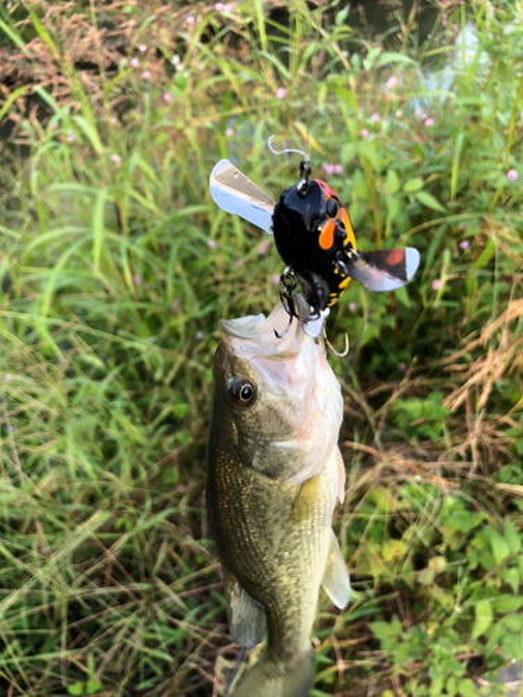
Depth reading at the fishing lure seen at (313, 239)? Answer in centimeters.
Approx. 21.2 cm
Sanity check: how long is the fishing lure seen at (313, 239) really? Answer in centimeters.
Approx. 9.5 cm
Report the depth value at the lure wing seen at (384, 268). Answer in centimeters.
Approx. 22.8 cm
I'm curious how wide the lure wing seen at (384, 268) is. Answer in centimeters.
Approx. 1.8 cm
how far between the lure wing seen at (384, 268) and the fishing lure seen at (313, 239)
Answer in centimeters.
Approx. 3.8 cm
